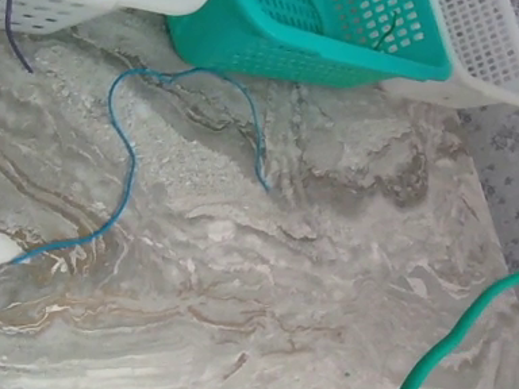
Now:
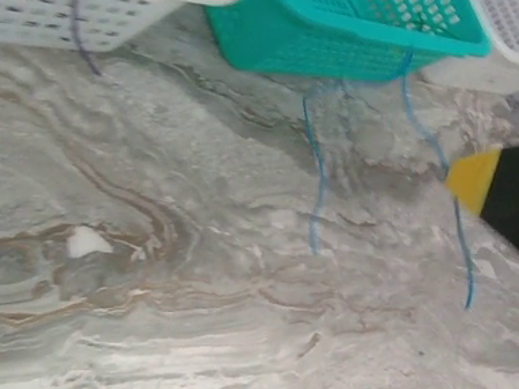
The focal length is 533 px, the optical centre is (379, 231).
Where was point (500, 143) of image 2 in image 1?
[447, 159]
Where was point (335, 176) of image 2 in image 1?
[280, 186]
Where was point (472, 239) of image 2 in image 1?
[408, 257]
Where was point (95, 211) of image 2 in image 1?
[13, 216]
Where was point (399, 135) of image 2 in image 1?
[349, 146]
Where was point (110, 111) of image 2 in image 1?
[40, 102]
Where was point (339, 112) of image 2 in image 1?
[291, 118]
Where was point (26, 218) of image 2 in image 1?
out of view
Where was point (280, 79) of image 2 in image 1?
[233, 77]
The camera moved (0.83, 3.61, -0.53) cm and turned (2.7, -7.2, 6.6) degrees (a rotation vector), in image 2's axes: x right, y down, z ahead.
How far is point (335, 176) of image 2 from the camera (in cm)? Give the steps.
Same point in image 1: (280, 186)
Lens distortion: small
Without the rotation = (280, 186) rotated by (-2.7, 7.2, -6.6) degrees = (345, 219)
Parallax in y = 219 − 176 = 43 px
Pixels from centre = 219 − 231 = -12 px
Depth = (focal length × move down − pixels from centre × move ahead) / parallax = (533 × 3.61 − (-12) × (-0.53)) / 43 = (1924.13 − 6.36) / 43 = 1917.77 / 43 = 44.6 cm
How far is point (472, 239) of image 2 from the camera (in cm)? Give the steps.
Same point in image 1: (408, 257)
Lens distortion: small
Without the rotation = (408, 257) rotated by (-2.7, 7.2, -6.6) degrees = (480, 275)
Parallax in y = 275 − 239 = 36 px
Pixels from centre = 275 − 231 = 44 px
Depth = (focal length × move down − pixels from centre × move ahead) / parallax = (533 × 3.61 − 44 × (-0.53)) / 36 = (1924.13 − (-23.32)) / 36 = 1947.45 / 36 = 54.1 cm
